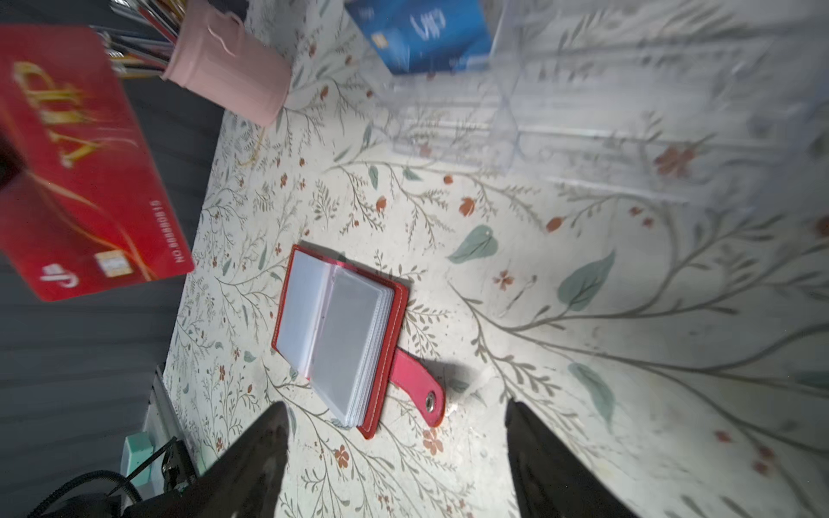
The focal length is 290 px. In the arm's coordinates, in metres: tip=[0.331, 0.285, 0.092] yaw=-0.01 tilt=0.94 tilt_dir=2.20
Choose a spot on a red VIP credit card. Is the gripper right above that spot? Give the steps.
Red VIP credit card: at (90, 231)
Spot straight below the gripper: (499, 386)
Offset right in the picture ≈ -0.160 m
Offset up in the picture ≈ 0.074 m
Picture right, in the arm's axes = (cos(yaw), sin(yaw)) = (cos(-0.01), sin(-0.01)) = (1.000, -0.010)
Picture up, in the arm's axes = (-sin(yaw), cos(yaw)) = (0.010, 1.000)
Move = offset right × picture right + offset up × picture up = -0.160 × (1.000, -0.010) + 0.074 × (0.010, 1.000) = (-0.159, 0.076) m
Target = tip + move = (0.331, 0.285) + (-0.159, 0.076) = (0.172, 0.361) m
Length of the move = √((-0.159)² + 0.076²) = 0.176 m
Lined up (within 0.02 m)? 0.176 ≥ 0.02, so no
